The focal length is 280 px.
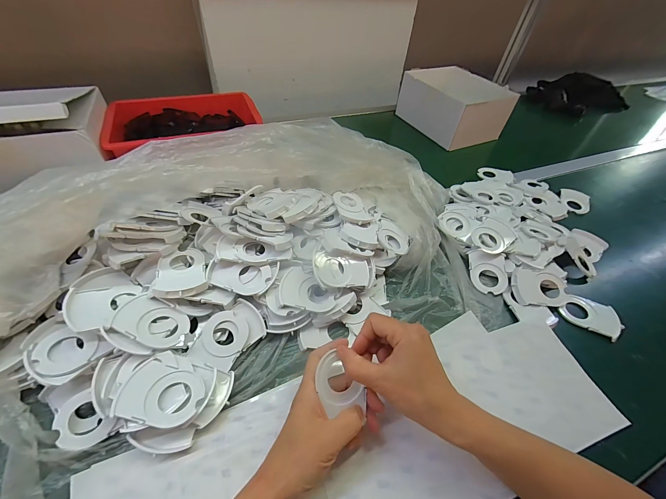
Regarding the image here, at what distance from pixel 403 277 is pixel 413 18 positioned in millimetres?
1113

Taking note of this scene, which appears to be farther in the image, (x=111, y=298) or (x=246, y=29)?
(x=246, y=29)

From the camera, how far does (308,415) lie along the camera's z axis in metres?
0.25

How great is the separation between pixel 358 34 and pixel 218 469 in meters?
1.29

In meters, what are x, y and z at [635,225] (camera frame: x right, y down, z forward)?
(0.637, -0.051, 0.590)

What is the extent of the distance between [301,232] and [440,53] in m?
1.08

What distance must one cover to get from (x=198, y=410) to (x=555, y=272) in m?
0.53

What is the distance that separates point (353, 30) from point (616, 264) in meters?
1.08

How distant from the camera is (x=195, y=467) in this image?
271 mm

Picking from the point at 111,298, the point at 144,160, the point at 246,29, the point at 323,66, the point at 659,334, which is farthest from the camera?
the point at 323,66

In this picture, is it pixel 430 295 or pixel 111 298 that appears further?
pixel 430 295

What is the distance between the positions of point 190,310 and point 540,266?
51.5 cm

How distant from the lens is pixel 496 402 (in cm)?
32.7

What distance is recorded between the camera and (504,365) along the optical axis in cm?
35.5

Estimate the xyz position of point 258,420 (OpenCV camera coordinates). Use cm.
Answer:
(-8.0, 18.4, 30.2)

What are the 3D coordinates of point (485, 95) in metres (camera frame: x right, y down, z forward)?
(0.408, -0.413, 0.750)

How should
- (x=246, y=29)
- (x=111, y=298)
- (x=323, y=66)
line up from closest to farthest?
(x=111, y=298), (x=246, y=29), (x=323, y=66)

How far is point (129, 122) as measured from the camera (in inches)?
24.25

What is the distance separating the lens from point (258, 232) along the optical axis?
388mm

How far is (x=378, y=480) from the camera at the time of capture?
0.27 m

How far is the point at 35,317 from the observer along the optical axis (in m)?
0.33

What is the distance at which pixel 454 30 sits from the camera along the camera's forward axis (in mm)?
1013

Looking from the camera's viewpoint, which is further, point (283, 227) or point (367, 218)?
point (367, 218)
